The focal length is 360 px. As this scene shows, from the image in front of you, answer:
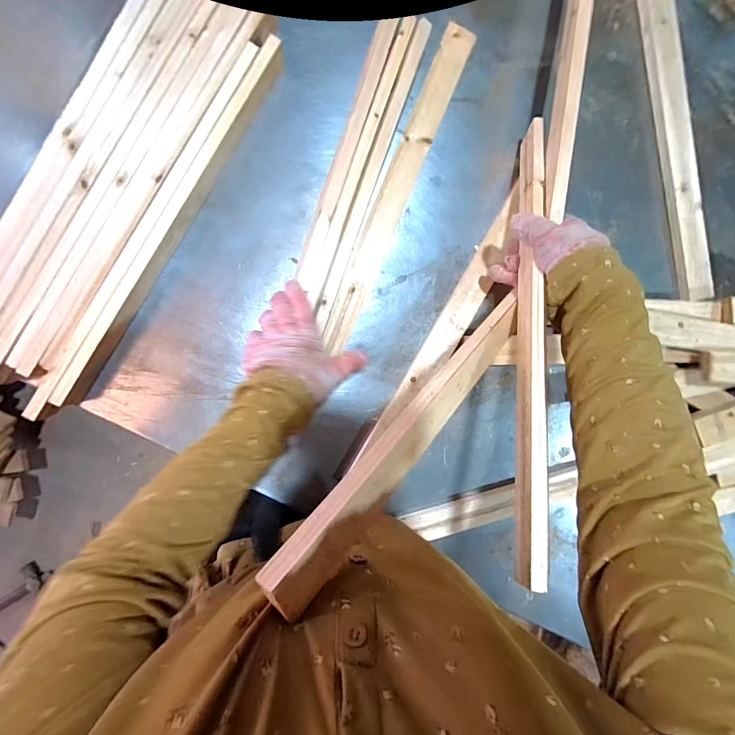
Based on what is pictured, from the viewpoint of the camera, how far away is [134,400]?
462 mm

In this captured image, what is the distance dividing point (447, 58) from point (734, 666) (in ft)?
1.999

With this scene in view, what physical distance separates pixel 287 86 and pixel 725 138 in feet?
2.075

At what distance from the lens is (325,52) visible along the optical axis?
0.478 meters

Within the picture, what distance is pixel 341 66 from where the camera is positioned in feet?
1.615

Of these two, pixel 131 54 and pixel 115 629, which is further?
pixel 131 54

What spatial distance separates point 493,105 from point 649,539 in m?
0.530

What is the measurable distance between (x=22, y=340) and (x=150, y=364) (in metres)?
0.126

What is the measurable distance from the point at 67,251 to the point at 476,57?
557 millimetres

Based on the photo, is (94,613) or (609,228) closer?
(94,613)

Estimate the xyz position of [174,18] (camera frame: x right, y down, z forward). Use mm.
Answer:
(-208, -376, 387)

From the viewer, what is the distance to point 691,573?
0.211m

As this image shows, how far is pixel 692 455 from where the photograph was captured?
0.257m

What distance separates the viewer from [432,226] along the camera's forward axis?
48.3cm

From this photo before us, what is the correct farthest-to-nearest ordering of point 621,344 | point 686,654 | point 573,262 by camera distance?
1. point 573,262
2. point 621,344
3. point 686,654

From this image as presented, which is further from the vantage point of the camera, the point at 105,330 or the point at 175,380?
the point at 175,380

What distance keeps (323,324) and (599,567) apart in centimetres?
34.7

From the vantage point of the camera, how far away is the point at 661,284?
0.531 metres

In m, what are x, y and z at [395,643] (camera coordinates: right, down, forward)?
(0.015, 0.149, 0.194)

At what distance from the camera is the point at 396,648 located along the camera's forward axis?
19.2cm

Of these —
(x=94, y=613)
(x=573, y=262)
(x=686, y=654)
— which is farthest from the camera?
(x=573, y=262)

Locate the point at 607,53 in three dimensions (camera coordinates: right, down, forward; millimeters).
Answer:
(328, -429, 490)

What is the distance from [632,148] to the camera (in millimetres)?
516
